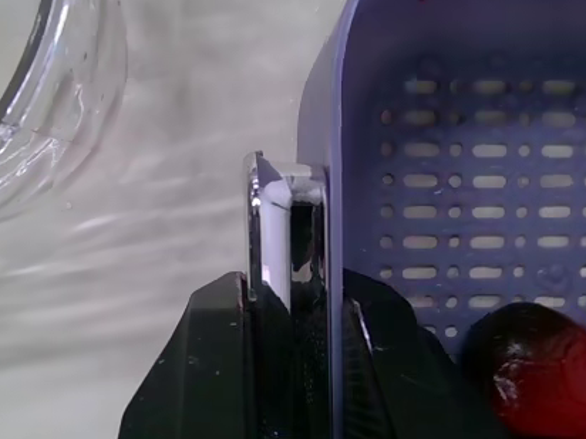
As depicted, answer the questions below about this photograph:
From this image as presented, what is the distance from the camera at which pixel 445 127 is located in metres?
0.135

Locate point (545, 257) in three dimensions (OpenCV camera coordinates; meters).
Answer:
(0.060, 0.009, 0.139)

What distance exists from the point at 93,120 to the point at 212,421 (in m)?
0.094

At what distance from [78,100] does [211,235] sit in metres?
0.046

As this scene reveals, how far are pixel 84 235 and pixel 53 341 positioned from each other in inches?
1.13

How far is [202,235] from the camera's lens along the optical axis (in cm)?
13.8

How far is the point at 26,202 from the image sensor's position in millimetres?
131

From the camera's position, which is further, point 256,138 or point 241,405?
point 256,138

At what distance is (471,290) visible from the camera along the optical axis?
13.7cm

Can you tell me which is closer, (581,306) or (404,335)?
(404,335)

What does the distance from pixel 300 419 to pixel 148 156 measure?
8.1 centimetres

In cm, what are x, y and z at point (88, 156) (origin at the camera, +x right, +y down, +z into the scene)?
(-5.0, -1.5, 13.3)

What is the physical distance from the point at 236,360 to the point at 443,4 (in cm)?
9.4

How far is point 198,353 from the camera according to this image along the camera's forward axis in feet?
0.227

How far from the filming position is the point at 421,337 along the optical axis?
0.242 feet

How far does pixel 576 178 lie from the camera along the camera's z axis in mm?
139

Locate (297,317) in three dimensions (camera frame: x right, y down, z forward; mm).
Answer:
(1, 14, 79)

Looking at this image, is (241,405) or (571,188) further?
(571,188)

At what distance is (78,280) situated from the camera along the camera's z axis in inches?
5.31

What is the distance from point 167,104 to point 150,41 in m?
0.015

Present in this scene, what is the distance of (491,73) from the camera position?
0.136m
